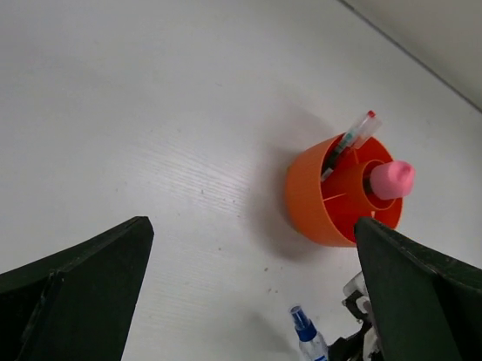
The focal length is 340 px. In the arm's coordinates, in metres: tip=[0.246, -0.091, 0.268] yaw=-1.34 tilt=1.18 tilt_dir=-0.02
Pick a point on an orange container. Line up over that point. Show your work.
Orange container: at (332, 196)
Where the gripper would land: (139, 248)
Gap right in the image ~ 0.212 m
Gap up in the image ~ 0.063 m
Image right, in the arm's axes = (cos(yaw), sin(yaw)) = (cos(-1.34), sin(-1.34)) = (0.229, -0.973)
Image up, in the arm's axes = (-sin(yaw), cos(yaw)) = (0.973, 0.229)
Move = gap right * image right + gap up * image up = 0.212 * (0.229, -0.973) + 0.063 * (0.973, 0.229) = (0.110, -0.192) m
Goal = tip + move = (0.246, -0.091) + (0.110, -0.192) = (0.356, -0.283) m
Length of the move = sqrt(0.110**2 + (-0.192)**2) = 0.221 m
Lined up before the move (within 0.02 m)? 0.221 >= 0.02, so no
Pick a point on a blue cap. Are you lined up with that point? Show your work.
Blue cap: at (305, 330)
Where the gripper would land: (139, 248)
Gap right in the image ~ 0.183 m
Gap up in the image ~ -0.093 m
Image right, in the arm's axes = (cos(yaw), sin(yaw)) = (cos(-1.34), sin(-1.34)) = (0.229, -0.973)
Image up, in the arm's axes = (-sin(yaw), cos(yaw)) = (0.973, 0.229)
Move = gap right * image right + gap up * image up = 0.183 * (0.229, -0.973) + (-0.093) * (0.973, 0.229) = (-0.049, -0.199) m
Goal = tip + move = (0.246, -0.091) + (-0.049, -0.199) = (0.197, -0.290) m
Length of the move = sqrt((-0.049)**2 + (-0.199)**2) = 0.205 m
Lined up (within 0.02 m)? 0.205 >= 0.02, so no
